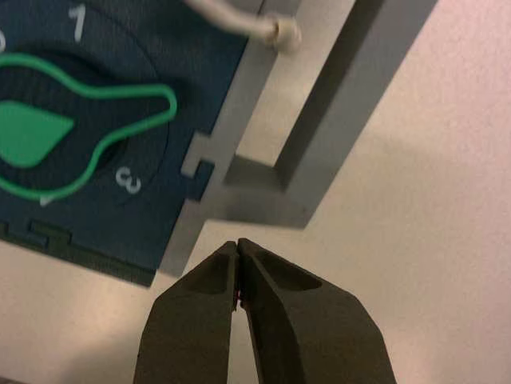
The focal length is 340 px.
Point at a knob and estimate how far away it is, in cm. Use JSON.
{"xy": [41, 131], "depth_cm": 9.4}
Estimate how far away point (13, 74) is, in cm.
9.0
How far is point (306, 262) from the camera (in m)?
0.241
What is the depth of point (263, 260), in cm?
11.2
